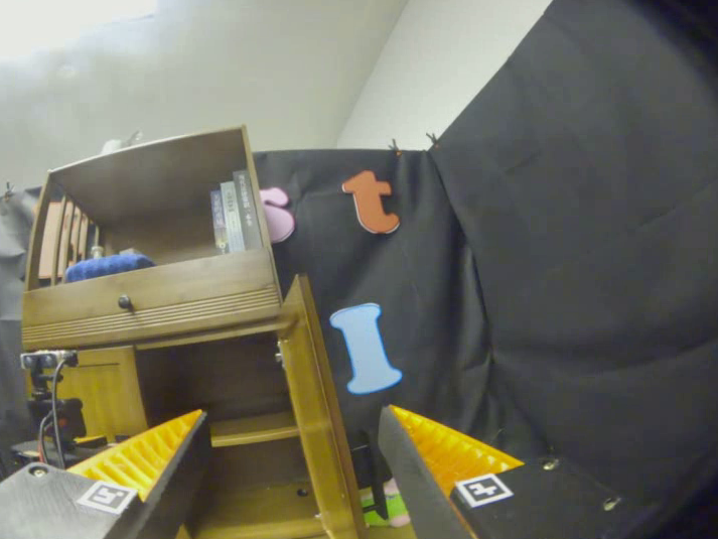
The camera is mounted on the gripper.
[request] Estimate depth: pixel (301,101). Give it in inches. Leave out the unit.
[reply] 85.2
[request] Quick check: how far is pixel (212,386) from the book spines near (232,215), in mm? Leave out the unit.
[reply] 528
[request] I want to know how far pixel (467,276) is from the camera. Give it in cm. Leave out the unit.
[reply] 116.8
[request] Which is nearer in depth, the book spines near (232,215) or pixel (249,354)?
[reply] book spines near (232,215)
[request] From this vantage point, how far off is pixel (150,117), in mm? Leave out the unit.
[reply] 1737
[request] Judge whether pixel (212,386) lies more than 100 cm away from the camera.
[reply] No.
